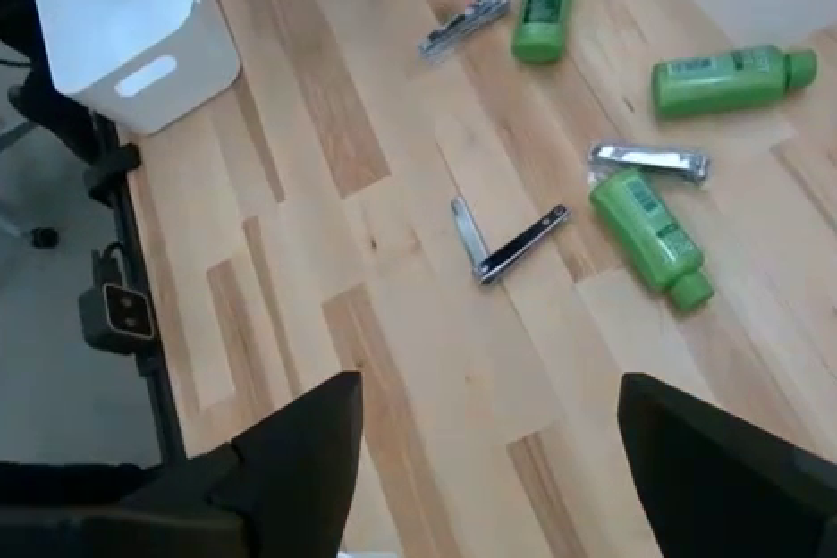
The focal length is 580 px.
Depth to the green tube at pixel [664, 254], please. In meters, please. That's 0.361 m.
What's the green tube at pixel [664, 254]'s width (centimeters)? Something like 3.5 cm.
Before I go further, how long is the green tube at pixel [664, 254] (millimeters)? I make the green tube at pixel [664, 254] about 100 mm.
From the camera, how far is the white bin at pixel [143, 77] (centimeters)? The depth is 48.6 cm.
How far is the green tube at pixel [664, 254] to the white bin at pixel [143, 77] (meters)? They're about 0.438 m apart.
